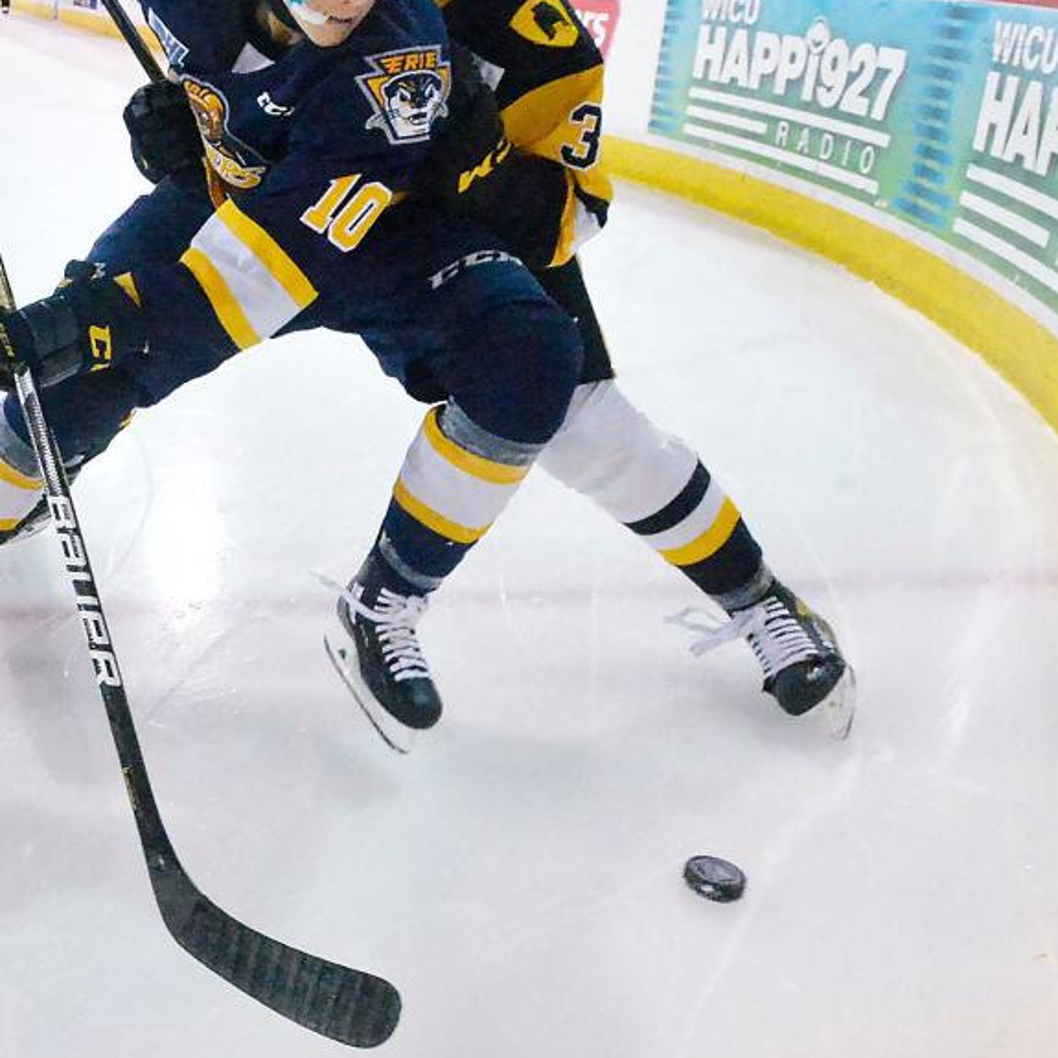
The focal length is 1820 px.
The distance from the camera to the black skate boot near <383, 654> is 276.9 cm.
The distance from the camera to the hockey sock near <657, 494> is 279.2 cm.
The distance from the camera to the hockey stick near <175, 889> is 225.2 cm.
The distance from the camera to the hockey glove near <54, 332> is 240.5 cm.
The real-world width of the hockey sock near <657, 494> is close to 15.6 cm.
